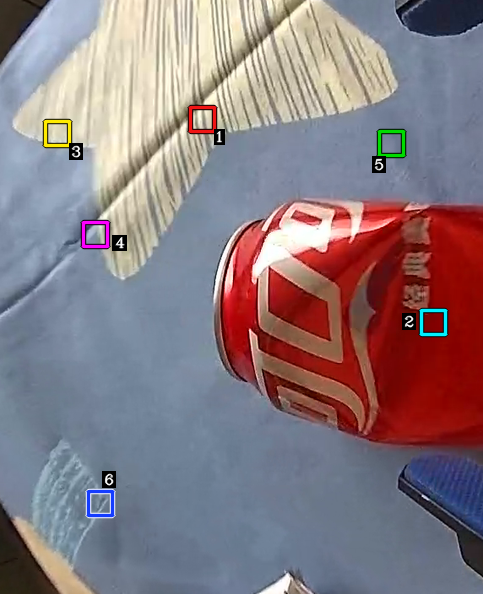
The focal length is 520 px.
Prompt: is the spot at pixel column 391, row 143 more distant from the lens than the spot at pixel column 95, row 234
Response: No

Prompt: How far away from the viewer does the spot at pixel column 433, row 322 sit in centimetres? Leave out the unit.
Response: 11.8

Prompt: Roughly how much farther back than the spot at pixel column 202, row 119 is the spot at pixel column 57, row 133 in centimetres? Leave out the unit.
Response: 4.8

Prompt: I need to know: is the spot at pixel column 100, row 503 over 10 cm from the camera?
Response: Yes

